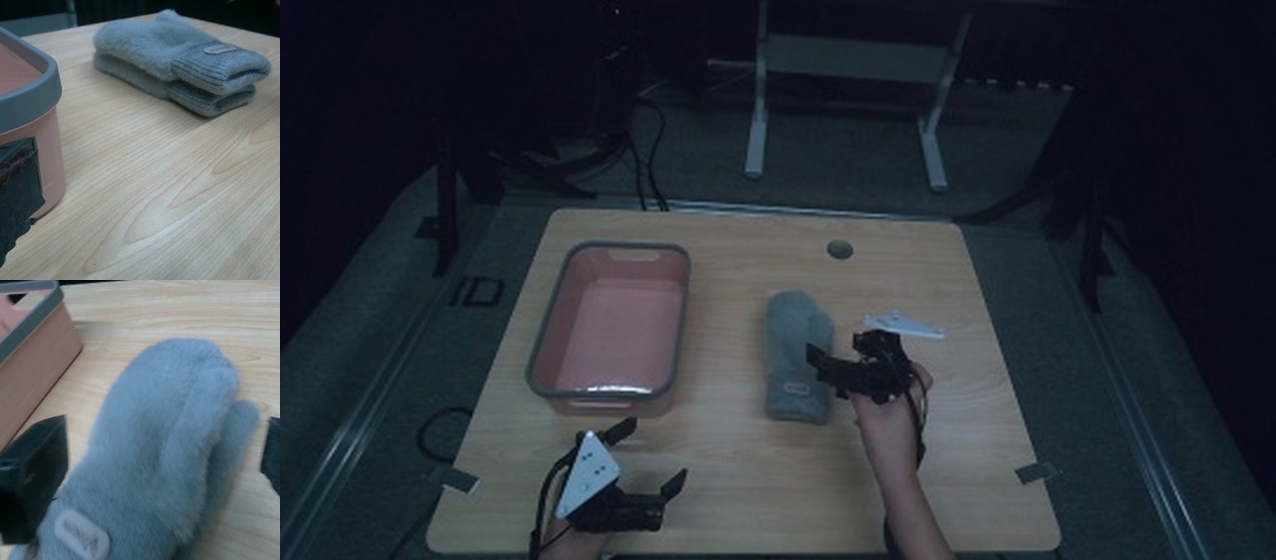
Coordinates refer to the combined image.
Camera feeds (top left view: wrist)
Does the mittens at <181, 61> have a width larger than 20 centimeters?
no
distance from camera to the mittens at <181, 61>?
0.250 meters
